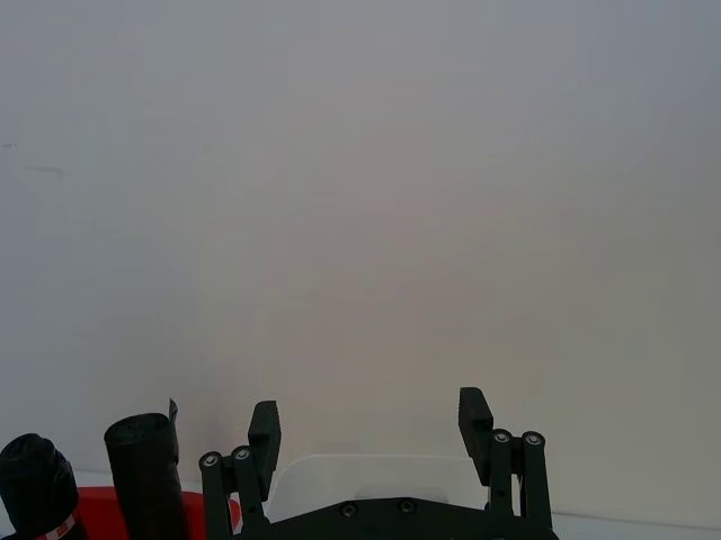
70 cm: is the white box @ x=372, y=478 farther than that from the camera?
no
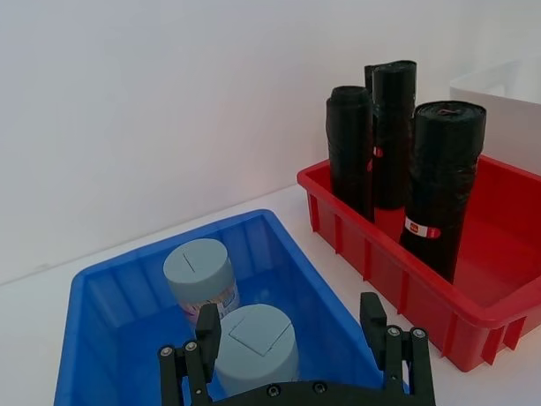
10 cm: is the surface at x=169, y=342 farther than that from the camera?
yes
